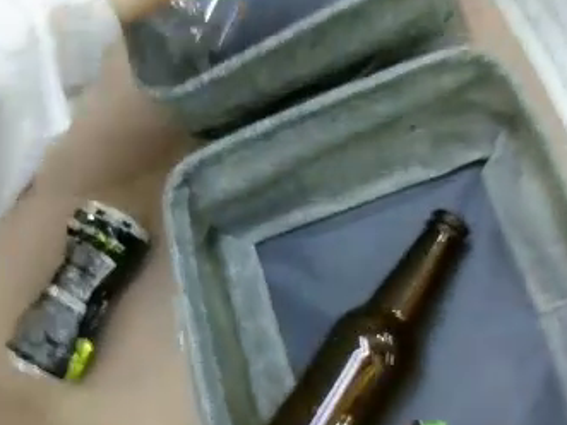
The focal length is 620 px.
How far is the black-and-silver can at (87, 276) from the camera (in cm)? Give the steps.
True span ≈ 12.5 cm
Edge pixels: (38, 371), (121, 212)
Span in pixels = √((121 - 38)² + (371 - 212)²) = 179 px
Depth = focal length · true span / span in pixels = 620 · 12.5 / 179 = 43.3 cm
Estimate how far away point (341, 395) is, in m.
0.324
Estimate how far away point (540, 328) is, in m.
0.332
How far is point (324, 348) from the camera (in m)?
0.338
